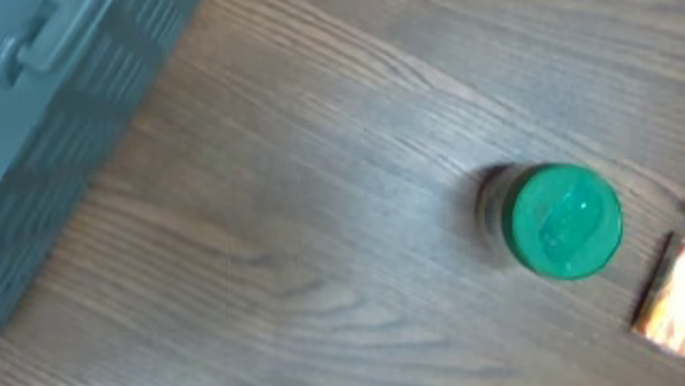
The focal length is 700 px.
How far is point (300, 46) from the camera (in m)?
0.479
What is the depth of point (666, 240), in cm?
48.5
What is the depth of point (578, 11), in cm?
49.8
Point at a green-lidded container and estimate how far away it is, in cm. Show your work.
Position in the image: (548, 203)
Opposite edges: (549, 164), (549, 277)
Apparent size = 277 - 164 = 113 px
Real size ≈ 6.3 cm
Distance from the camera = focal length * real size / apparent size = 700 * 6.3 / 113 = 39.0 cm
